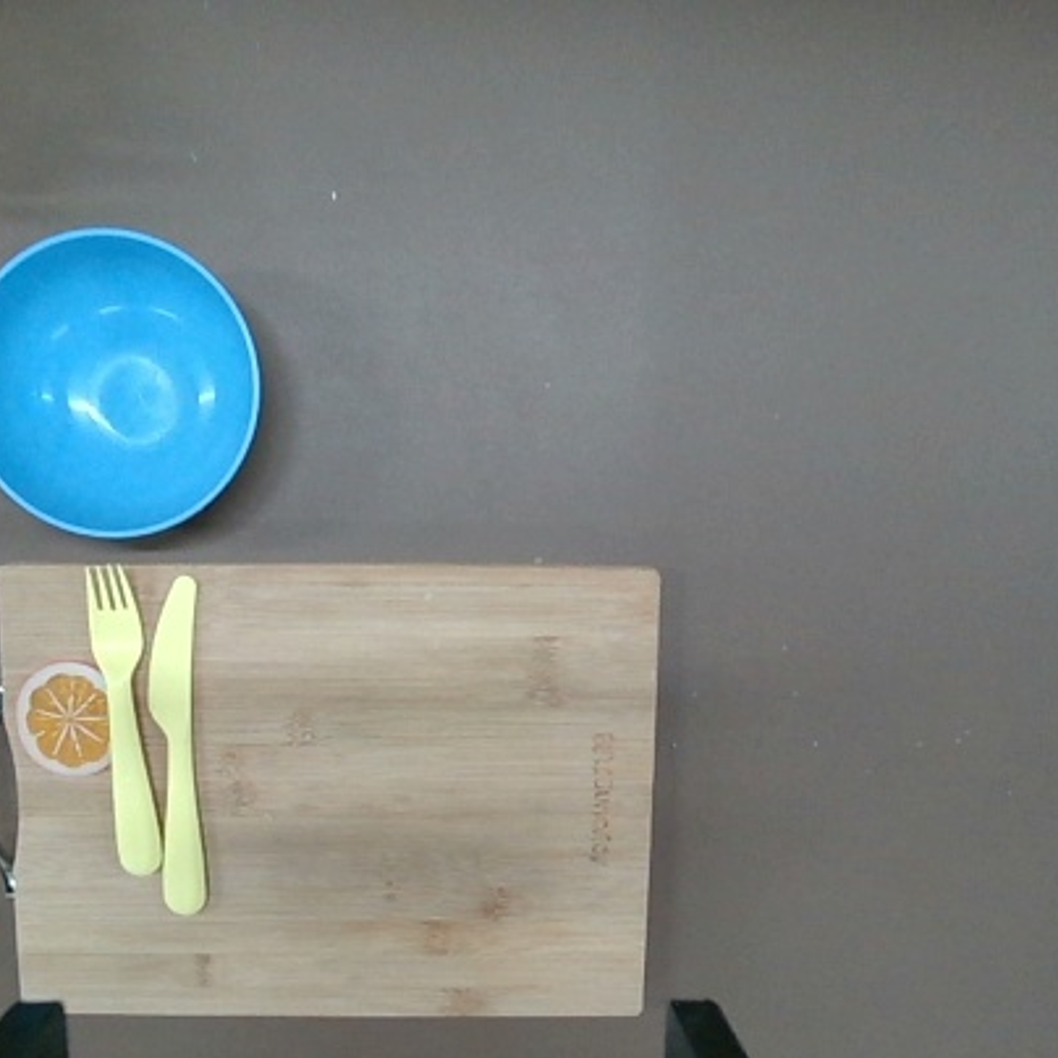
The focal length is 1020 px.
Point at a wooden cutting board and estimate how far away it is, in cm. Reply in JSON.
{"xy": [428, 734], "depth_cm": 51.1}
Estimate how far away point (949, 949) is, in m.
0.543
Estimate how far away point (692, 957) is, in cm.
54.1
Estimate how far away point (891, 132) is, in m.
0.487
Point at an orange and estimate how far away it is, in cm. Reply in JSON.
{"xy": [61, 700], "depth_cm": 50.2}
